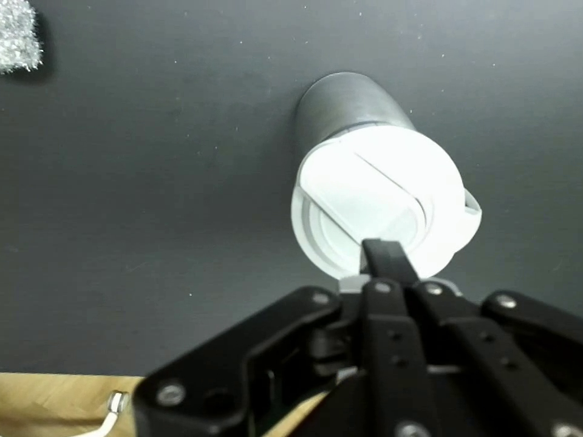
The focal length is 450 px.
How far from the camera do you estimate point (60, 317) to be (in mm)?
551

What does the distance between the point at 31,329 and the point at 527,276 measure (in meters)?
0.60

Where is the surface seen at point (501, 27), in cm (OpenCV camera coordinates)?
(19.3, -17.6, 40.5)

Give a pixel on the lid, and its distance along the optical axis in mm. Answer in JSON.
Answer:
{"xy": [361, 182], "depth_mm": 205}

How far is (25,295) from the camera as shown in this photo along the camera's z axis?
0.54 meters

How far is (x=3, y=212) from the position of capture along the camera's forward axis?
496 millimetres

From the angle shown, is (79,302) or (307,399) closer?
(307,399)

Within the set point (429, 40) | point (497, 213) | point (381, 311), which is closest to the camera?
point (381, 311)

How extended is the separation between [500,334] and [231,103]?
0.39 meters

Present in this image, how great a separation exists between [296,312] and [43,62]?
1.418ft

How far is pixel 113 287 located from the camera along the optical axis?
0.53 metres

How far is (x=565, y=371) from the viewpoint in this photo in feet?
0.35

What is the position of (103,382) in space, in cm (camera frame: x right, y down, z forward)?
(-67.8, 59.4, 162.6)

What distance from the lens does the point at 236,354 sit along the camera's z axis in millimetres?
97

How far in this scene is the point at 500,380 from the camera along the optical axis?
8.3 centimetres

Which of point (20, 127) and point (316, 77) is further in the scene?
point (20, 127)

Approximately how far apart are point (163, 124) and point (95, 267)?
0.633 ft

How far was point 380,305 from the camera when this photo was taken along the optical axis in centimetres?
11.7
